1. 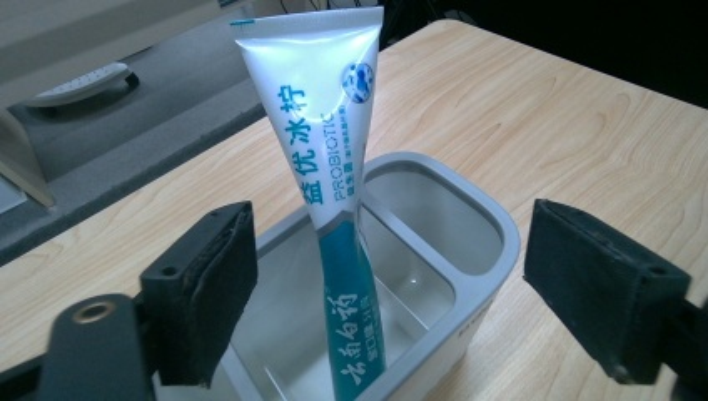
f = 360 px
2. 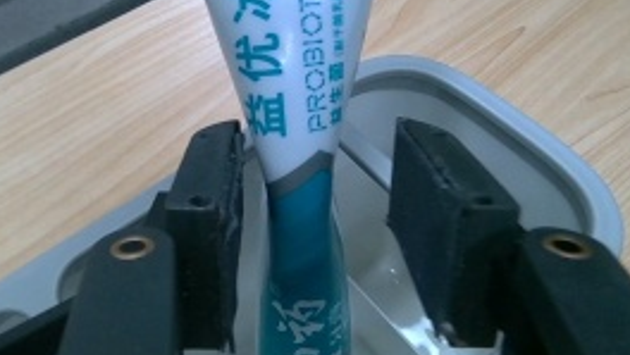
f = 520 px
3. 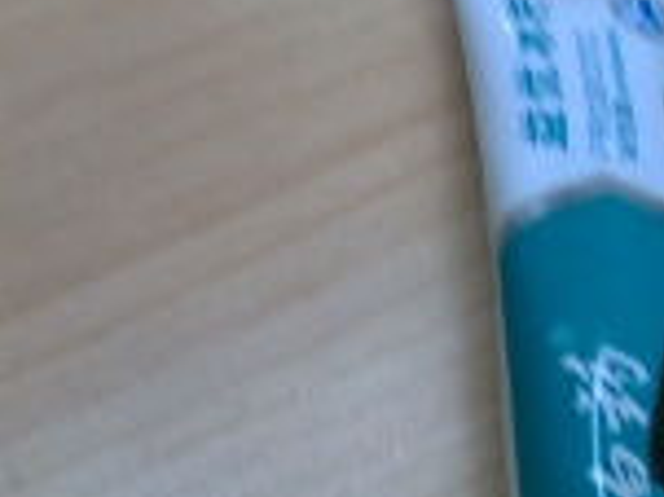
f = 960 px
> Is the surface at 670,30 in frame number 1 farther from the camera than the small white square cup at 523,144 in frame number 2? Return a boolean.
true
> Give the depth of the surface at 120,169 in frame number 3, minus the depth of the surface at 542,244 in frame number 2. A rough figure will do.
115 mm
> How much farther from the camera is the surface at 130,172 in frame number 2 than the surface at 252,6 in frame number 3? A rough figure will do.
48 mm
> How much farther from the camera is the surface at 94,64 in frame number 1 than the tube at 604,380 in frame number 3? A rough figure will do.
893 mm
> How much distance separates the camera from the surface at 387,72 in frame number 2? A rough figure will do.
138 mm
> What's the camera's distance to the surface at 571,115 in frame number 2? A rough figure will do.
280 mm
